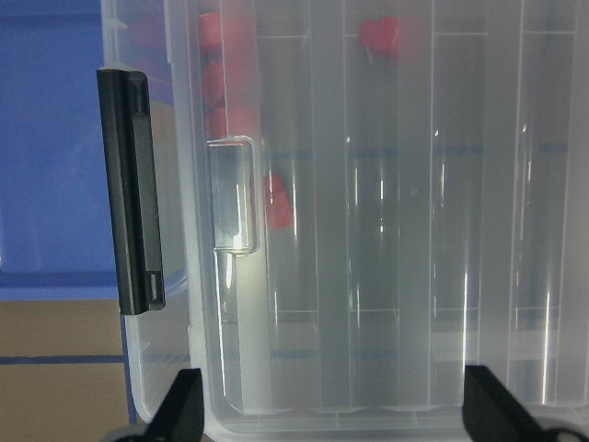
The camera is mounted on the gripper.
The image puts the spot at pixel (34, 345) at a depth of five hundred sixteen millimetres.
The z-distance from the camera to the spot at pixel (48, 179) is four hundred eighty-four millimetres.
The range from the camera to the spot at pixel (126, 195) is three hundred seven millimetres.
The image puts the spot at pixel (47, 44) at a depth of four hundred sixty-two millimetres.
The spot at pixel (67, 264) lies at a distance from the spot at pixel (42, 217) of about sixty-one millimetres.
